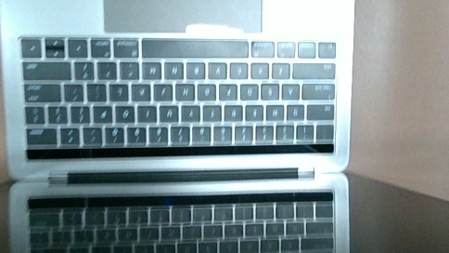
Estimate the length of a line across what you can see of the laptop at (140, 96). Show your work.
True span ≈ 30.0 cm
Endpoints: (5, 96), (350, 96)
Span in the image = 350 − 5 = 345 px
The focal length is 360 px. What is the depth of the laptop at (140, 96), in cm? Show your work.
Distance = focal length × true span / span in the image = 360 × 30.0 / 345 = 31.3 cm
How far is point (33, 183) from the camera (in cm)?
30.8
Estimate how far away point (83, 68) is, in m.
0.30
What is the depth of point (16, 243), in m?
0.26
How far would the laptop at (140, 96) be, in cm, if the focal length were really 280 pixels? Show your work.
Distance = focal length × true span / span in the image = 280 × 30.0 / 345 = 24.3 cm
